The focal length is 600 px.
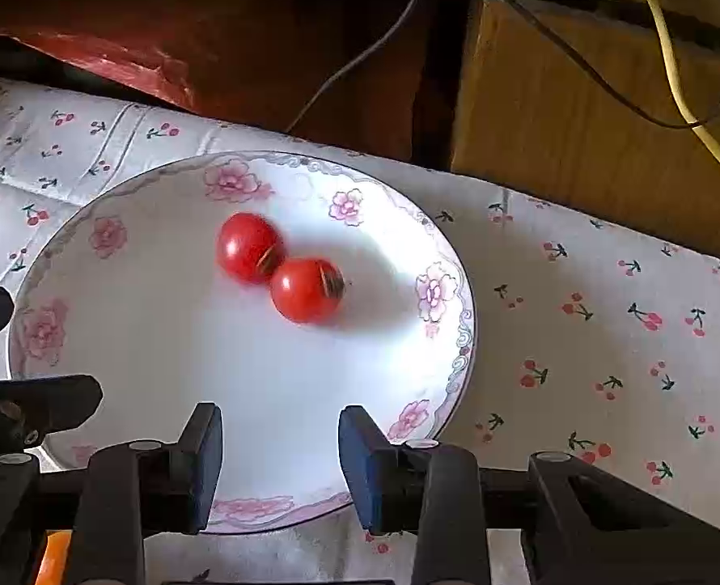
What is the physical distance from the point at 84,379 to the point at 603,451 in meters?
0.196

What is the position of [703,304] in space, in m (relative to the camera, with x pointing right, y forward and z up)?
(0.175, 0.269, -0.007)

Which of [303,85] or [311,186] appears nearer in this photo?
[311,186]

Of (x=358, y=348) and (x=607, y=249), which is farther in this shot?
(x=607, y=249)

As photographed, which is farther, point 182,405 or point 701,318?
point 701,318

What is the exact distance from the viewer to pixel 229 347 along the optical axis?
24.1 centimetres

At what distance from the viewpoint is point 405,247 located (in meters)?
0.261

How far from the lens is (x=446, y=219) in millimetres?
289

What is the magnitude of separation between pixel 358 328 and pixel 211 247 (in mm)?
80

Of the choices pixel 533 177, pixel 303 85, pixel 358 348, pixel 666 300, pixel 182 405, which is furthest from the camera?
pixel 303 85

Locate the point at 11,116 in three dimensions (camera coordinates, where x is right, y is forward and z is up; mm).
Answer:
(-230, 339, 118)

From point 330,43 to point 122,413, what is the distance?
0.973ft

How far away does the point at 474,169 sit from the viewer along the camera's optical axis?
30.9cm

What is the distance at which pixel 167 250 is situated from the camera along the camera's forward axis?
26.7 cm

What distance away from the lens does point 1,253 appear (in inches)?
10.60

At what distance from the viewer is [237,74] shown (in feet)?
1.130

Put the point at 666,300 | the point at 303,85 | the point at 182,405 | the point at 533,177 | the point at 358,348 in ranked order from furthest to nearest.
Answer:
the point at 303,85
the point at 533,177
the point at 666,300
the point at 358,348
the point at 182,405

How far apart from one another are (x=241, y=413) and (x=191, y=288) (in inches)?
2.61

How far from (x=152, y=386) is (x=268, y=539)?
7.7 centimetres

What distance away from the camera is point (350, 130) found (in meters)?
0.398

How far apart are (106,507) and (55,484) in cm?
1.6

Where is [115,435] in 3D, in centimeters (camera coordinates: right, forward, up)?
(-9.2, 21.0, -5.5)

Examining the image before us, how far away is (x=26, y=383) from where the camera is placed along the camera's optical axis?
0.145 meters
